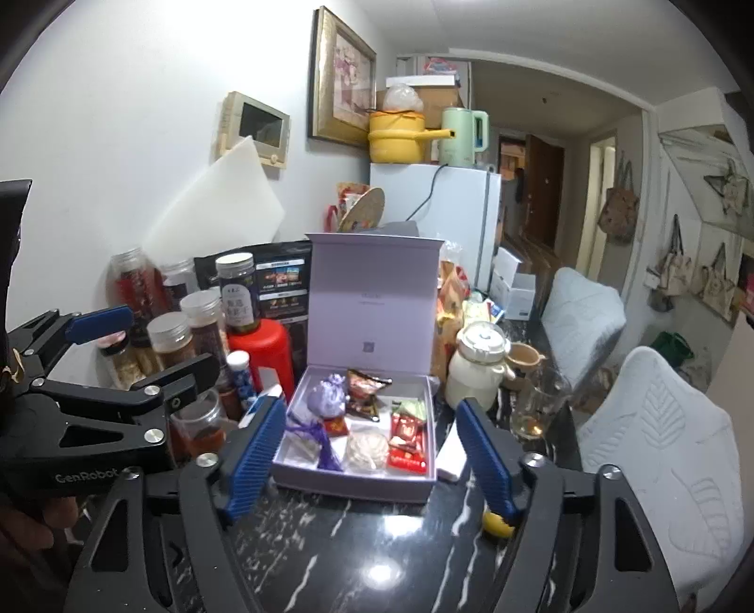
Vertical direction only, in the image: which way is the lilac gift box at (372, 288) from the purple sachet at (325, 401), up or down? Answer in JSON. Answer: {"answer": "up"}
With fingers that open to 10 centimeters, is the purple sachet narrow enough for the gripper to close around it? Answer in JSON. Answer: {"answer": true}
